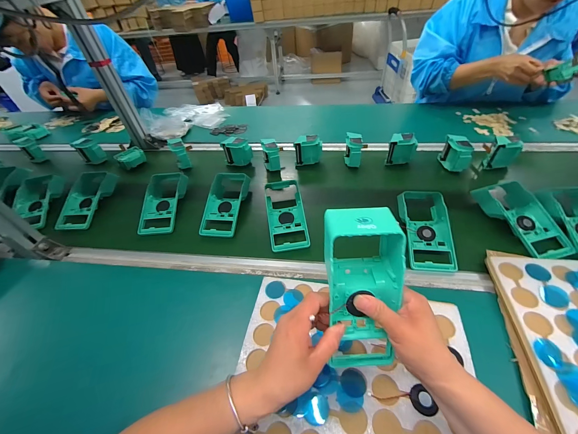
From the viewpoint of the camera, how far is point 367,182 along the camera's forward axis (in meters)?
0.716

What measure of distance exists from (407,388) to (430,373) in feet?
0.403

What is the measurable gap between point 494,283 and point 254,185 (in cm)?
57.4

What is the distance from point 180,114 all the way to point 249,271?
79.1cm

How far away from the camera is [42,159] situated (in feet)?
3.313

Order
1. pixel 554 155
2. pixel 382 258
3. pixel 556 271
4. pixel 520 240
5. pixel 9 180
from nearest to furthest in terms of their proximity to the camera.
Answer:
1. pixel 382 258
2. pixel 556 271
3. pixel 520 240
4. pixel 554 155
5. pixel 9 180

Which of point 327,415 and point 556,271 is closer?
point 327,415

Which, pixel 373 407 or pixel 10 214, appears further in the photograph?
pixel 10 214

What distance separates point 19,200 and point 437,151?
3.937 feet

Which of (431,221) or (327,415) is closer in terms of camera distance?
(327,415)

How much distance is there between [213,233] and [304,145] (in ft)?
1.142

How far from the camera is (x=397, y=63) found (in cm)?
234.5

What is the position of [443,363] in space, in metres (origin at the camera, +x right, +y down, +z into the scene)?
(0.152, 0.145, 0.253)

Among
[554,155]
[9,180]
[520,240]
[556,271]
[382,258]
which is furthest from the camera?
[9,180]

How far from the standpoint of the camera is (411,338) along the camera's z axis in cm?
26.2

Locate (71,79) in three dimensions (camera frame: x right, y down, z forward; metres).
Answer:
(-0.947, -0.598, 1.117)

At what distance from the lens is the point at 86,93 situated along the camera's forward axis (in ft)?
3.723

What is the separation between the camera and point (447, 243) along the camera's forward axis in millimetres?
502

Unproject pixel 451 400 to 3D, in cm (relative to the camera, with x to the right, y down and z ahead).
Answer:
(15.5, 17.4, 24.4)

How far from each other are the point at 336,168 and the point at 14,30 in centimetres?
127.3

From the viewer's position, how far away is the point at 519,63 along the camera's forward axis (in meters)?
0.739

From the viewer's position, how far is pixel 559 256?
19.04 inches

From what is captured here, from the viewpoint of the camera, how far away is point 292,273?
0.496 meters
